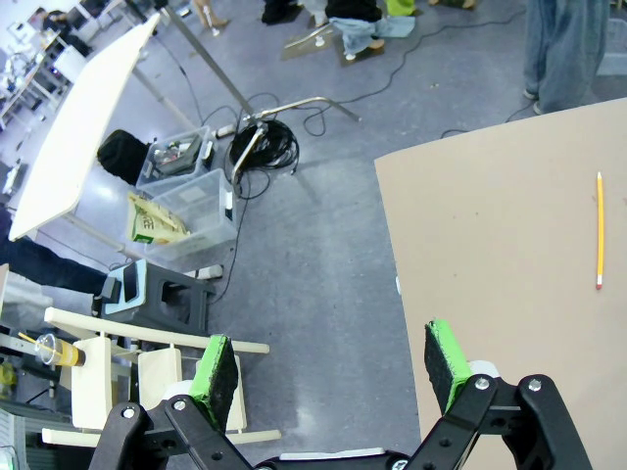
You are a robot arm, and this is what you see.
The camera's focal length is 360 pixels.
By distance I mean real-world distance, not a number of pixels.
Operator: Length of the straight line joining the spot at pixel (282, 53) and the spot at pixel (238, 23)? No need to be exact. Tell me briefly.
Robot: 1.0 m
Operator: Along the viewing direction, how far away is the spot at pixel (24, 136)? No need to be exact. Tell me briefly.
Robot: Maybe 4.4 m.
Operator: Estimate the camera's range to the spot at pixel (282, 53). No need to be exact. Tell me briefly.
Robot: I'd say 2.3 m.
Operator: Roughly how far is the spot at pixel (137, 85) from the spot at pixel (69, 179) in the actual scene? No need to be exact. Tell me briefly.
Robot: Best guess: 2.7 m.
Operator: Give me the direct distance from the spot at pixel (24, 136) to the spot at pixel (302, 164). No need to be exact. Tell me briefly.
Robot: It comes to 5.6 m.
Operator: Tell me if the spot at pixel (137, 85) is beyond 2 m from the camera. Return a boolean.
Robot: true
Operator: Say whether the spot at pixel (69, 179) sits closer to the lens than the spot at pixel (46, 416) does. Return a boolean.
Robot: true
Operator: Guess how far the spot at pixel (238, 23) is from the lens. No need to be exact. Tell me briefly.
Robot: Estimated at 2.8 m.
